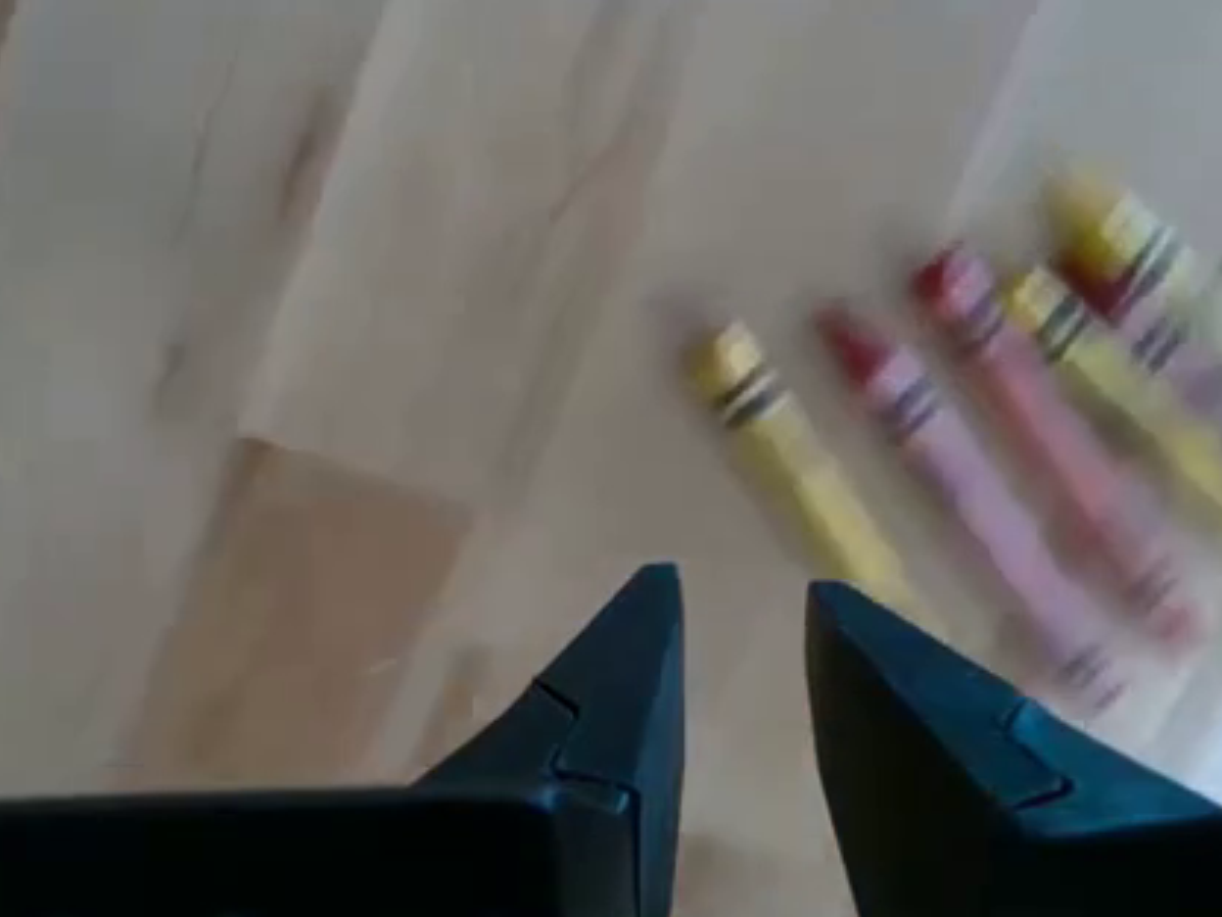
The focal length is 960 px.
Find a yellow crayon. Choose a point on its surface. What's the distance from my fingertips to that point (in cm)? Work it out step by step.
Where the fingertips would meet: pixel (770, 614), depth ≈ 10.9 cm
Yellow crayon: pixel (788, 462), depth ≈ 16.0 cm
Ahead = object depth - fingertip depth = 16.0 - 10.9 = 5.1 cm
Right of the fingertips ≈ 0.8 cm
Down from the fingertips ≈ -1.7 cm
Distance = sqrt(ahead^2 + right^2 + down^2) = sqrt(5.1^2 + 0.8^2 + (-1.7)^2) = 5.4 cm
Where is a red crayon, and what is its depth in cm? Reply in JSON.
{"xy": [1114, 521], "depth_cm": 16.8}
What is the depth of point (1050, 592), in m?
0.169
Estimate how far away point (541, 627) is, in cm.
16.0
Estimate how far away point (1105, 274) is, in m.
0.159
